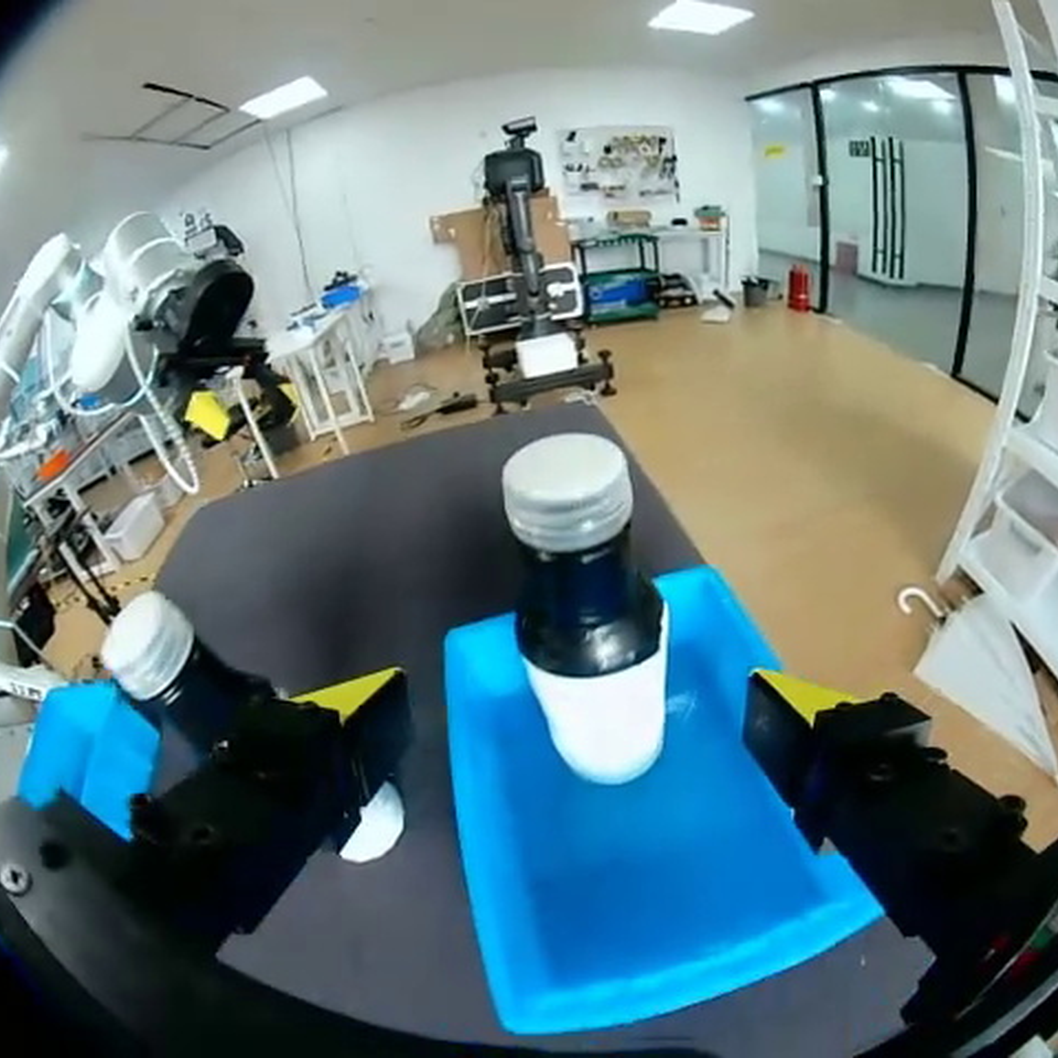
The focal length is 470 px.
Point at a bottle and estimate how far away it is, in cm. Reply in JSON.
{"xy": [591, 618], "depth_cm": 16.2}
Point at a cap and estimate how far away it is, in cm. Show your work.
Position in the image: (567, 490)
Edges: (503, 493), (631, 493)
Size in the image = 631 - 503 = 128 px
Physical size ~ 3.9 cm
Distance = focal length * physical size / size in the image = 470 * 3.9 / 128 = 14.3 cm
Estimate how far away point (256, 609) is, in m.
0.381
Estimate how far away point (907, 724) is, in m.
0.063
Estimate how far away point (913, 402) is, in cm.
221.6
